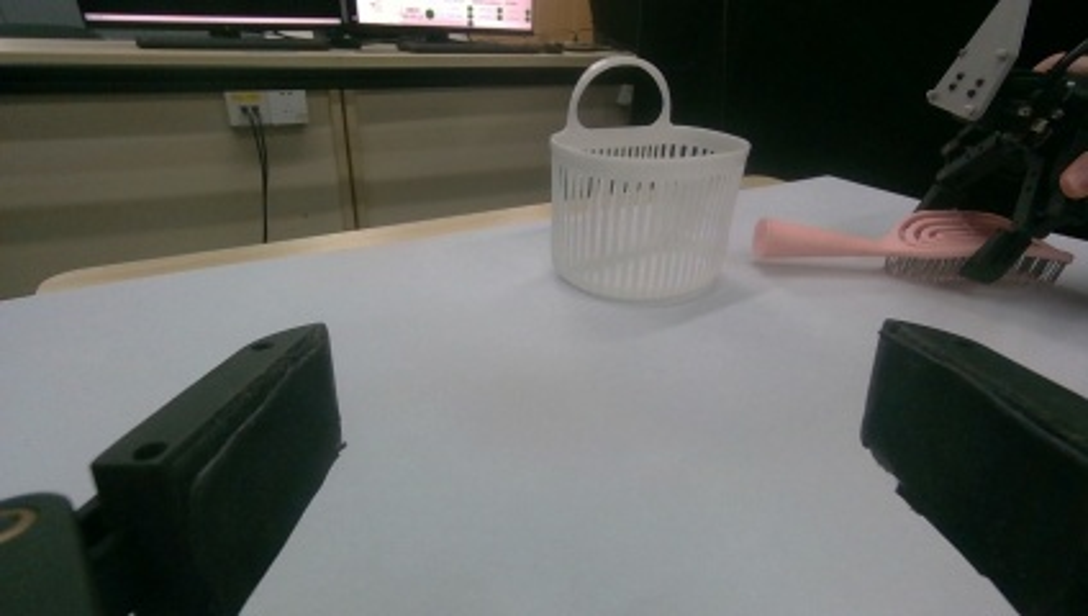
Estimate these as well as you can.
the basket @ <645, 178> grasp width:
11.7 centimeters
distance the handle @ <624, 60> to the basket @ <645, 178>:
10.5 centimeters
